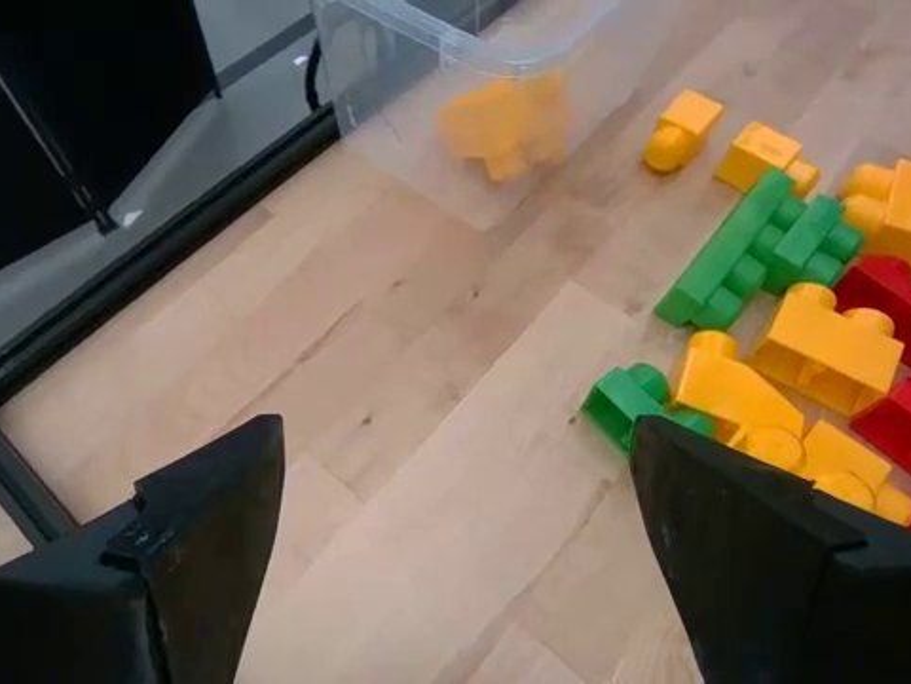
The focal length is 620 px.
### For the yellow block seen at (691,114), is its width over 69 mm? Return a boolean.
False

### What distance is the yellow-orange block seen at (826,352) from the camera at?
333 mm.

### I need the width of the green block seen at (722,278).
39 mm.

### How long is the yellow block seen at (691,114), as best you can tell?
62 mm.

